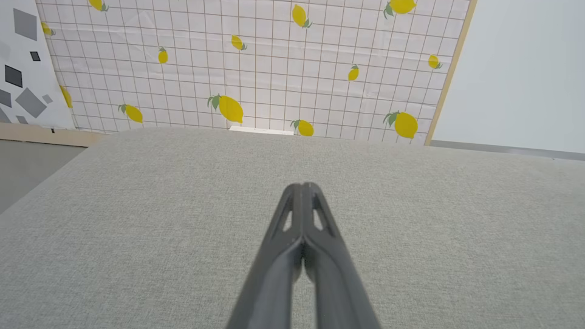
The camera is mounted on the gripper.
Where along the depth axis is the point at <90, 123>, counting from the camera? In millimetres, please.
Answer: 1031 mm.
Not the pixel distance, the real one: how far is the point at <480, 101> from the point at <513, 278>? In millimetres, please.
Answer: 1004 mm.
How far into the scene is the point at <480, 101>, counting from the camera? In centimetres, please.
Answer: 107.2 cm.
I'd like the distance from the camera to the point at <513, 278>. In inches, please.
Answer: 10.2 in.
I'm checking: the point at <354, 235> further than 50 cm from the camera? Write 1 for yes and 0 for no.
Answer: 0
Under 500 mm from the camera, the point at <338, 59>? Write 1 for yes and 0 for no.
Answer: 0
